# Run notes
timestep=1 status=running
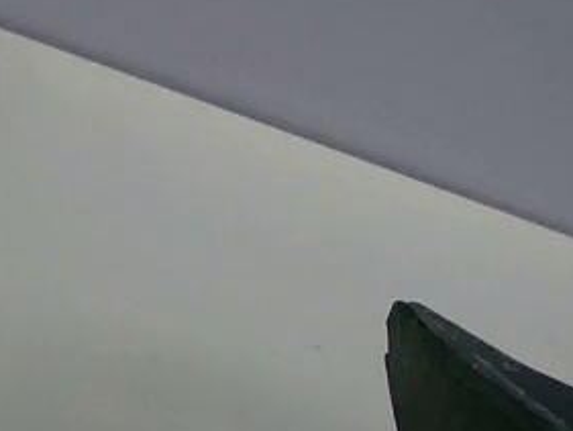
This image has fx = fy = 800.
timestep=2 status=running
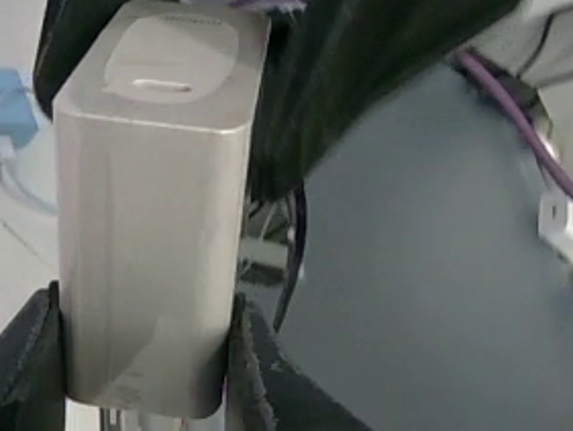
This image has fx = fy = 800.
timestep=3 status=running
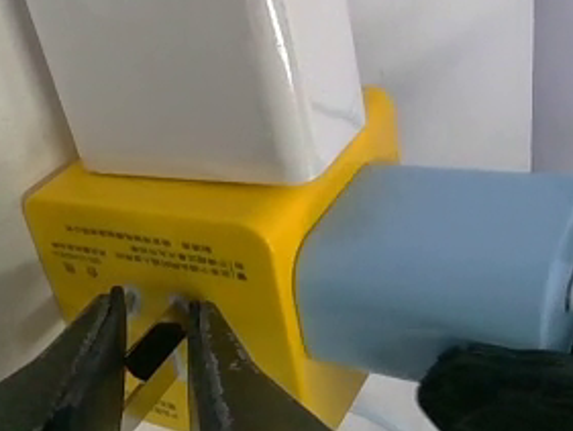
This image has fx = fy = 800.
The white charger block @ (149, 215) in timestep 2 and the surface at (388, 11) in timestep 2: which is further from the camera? The surface at (388, 11) in timestep 2.
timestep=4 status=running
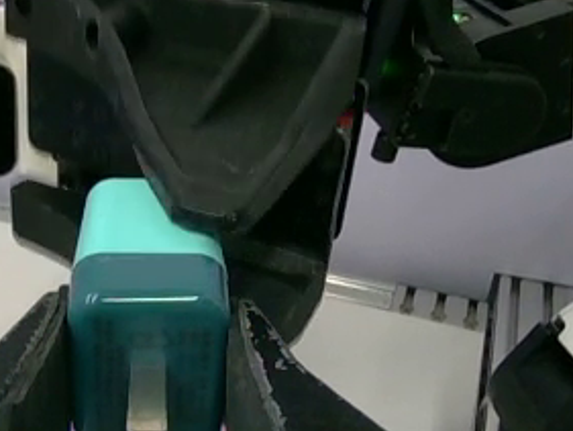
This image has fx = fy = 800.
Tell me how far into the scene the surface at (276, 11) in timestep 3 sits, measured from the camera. Approx. 5.1 inches.
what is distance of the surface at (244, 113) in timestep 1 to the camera Approx. 19.7 inches.
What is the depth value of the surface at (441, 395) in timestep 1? Approx. 4.8 inches.
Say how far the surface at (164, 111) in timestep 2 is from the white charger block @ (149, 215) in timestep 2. Approx. 0.6 inches.
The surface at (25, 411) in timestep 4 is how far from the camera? Approx. 3.4 inches.
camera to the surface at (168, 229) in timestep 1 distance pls Approx. 17.1 inches.
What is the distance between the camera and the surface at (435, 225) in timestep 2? Approx. 28.7 inches.
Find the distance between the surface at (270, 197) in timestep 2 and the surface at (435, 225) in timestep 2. Approx. 24.0 inches.
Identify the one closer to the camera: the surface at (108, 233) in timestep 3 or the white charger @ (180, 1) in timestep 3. The white charger @ (180, 1) in timestep 3.
